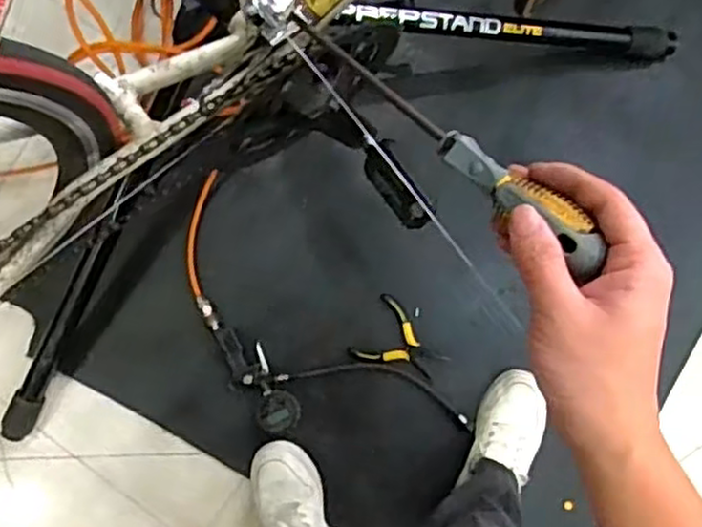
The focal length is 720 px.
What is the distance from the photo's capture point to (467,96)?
1247 mm

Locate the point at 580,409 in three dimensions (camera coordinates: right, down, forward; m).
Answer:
(0.105, 0.067, 0.328)

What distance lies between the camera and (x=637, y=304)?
0.33 m

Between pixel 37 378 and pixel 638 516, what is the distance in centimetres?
107.5

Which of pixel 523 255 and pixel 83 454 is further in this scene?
pixel 83 454

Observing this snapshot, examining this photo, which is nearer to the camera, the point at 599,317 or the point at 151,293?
the point at 599,317

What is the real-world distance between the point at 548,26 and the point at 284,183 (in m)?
0.51

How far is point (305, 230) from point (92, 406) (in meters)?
0.47

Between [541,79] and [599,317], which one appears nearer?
[599,317]

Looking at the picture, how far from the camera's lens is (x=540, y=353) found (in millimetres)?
338

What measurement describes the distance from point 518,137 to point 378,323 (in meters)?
0.40

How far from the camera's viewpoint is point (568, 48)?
1198mm

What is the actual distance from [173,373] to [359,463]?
13.69 inches

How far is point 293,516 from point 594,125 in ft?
2.60

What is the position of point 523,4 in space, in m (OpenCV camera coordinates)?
(0.211, -0.316, 0.865)

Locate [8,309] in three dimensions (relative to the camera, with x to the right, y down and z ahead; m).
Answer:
(-0.590, 0.080, 1.269)

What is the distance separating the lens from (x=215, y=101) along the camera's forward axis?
53.7cm

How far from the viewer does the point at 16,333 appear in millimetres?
1257

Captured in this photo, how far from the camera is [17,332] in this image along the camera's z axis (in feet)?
4.13

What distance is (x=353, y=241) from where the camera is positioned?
3.985ft

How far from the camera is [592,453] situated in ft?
1.07
